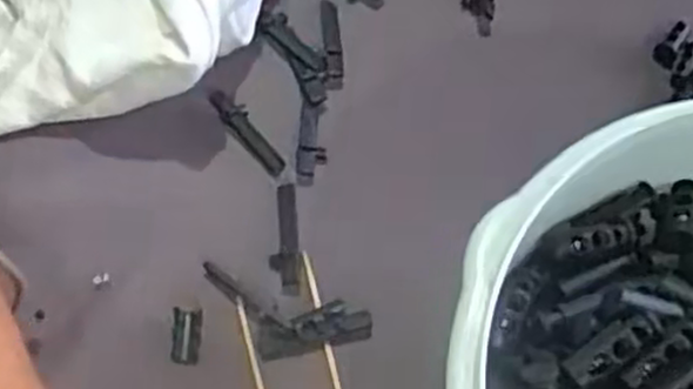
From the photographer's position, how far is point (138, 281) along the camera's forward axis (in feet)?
0.920

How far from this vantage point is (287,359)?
0.904 feet

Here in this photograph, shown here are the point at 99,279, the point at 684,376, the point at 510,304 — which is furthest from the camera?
the point at 99,279

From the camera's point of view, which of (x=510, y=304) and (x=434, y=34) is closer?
(x=510, y=304)

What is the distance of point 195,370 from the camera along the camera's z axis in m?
0.274

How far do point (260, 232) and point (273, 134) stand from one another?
0.037m

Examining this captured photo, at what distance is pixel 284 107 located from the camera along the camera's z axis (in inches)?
12.16

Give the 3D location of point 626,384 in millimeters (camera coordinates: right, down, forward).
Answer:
(67, 46, 214)

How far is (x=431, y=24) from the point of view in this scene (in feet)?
1.090

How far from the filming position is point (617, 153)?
0.233 metres

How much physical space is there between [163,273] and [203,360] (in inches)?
1.20

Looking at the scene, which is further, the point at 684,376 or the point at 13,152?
the point at 13,152

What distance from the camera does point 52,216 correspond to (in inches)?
11.47

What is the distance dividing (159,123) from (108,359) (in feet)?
0.272

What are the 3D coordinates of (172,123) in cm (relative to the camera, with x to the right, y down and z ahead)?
(-6.0, -2.4, 30.7)

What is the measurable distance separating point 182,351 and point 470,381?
10.7cm

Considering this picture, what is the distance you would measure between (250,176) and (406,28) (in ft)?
0.275

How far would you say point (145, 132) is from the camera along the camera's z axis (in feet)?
1.006

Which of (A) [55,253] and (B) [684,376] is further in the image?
(A) [55,253]

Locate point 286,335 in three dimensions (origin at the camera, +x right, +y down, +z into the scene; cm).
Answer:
(-1.9, 4.4, 27.6)

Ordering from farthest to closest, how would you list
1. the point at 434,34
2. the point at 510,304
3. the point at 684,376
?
the point at 434,34 → the point at 510,304 → the point at 684,376

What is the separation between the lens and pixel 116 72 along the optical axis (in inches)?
11.00

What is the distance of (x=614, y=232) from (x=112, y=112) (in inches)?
6.55
